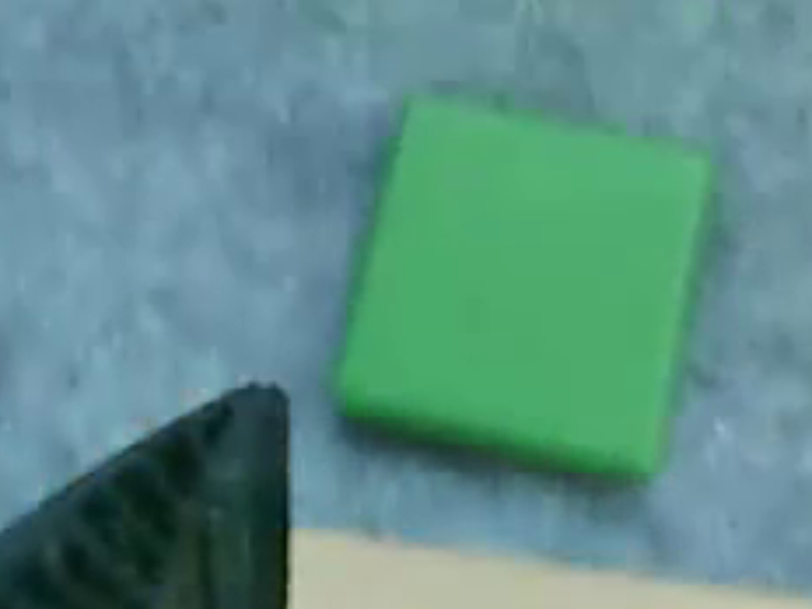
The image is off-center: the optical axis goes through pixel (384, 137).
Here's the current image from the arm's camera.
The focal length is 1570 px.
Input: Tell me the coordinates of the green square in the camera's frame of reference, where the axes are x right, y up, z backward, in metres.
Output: (0.015, -0.013, -0.168)
